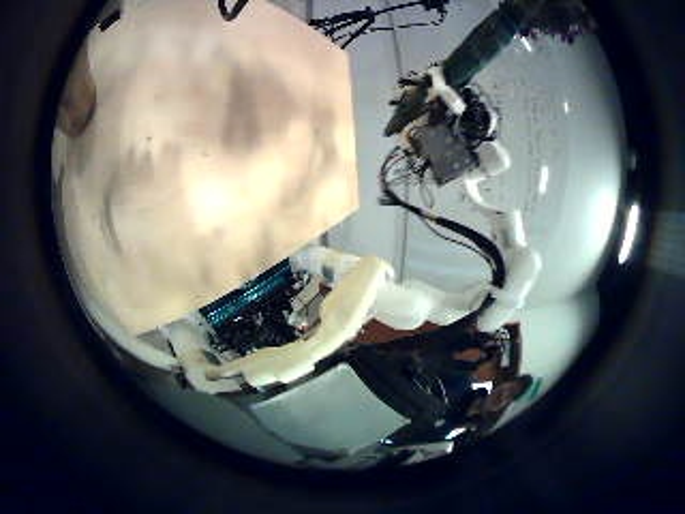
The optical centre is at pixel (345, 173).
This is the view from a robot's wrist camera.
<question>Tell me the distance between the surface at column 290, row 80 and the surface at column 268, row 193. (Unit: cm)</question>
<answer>33.4 cm</answer>
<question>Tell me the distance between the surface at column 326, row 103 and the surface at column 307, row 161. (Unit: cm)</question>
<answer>24.7 cm</answer>
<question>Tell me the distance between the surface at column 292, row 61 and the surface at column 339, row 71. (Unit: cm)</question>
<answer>29.2 cm</answer>
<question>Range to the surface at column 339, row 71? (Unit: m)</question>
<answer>0.659 m</answer>
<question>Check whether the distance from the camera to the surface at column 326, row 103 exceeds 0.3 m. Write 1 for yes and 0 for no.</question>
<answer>1</answer>
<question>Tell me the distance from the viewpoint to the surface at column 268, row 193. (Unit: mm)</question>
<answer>386 mm</answer>
